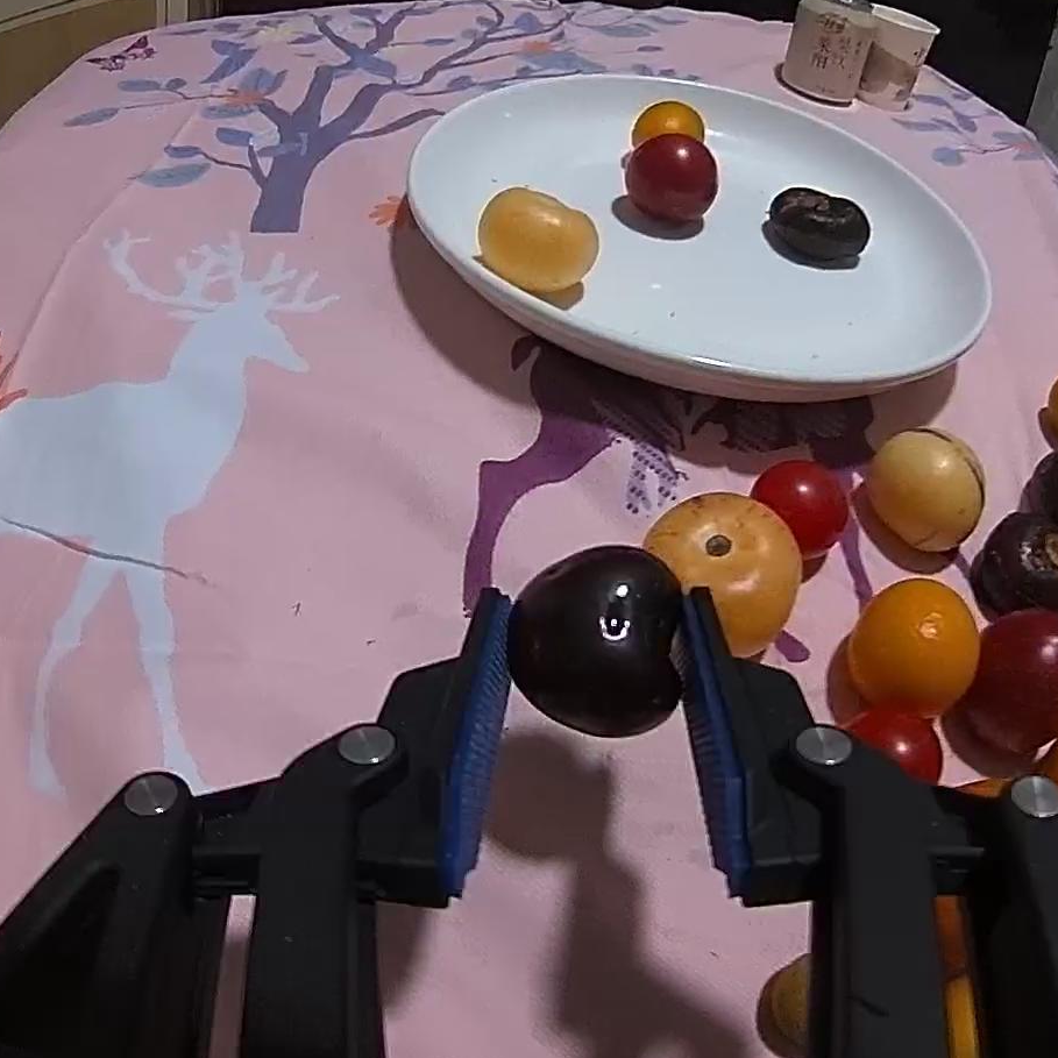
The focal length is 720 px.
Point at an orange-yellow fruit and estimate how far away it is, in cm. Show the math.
Position in the image: (728, 542)
Opposite edges: (686, 501), (786, 621)
Apparent span = sqrt((786 - 686)^2 + (621 - 501)^2) = 156 px
Physical span: about 3.9 cm
Depth = focal length * physical span / apparent span = 720 * 3.9 / 156 = 18.0 cm
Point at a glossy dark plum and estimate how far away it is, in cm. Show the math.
Position in the image: (598, 622)
Opposite edges: (593, 734), (595, 548)
Apparent span = sqrt((595 - 593)^2 + (734 - 548)^2) = 186 px
Physical span: about 3.1 cm
Depth = focal length * physical span / apparent span = 720 * 3.1 / 186 = 12.0 cm
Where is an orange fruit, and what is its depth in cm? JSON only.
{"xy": [915, 637], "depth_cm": 15.7}
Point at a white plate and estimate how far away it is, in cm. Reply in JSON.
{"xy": [715, 311], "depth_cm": 27.0}
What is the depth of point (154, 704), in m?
0.139
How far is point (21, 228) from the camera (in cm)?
25.4
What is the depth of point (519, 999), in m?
0.113
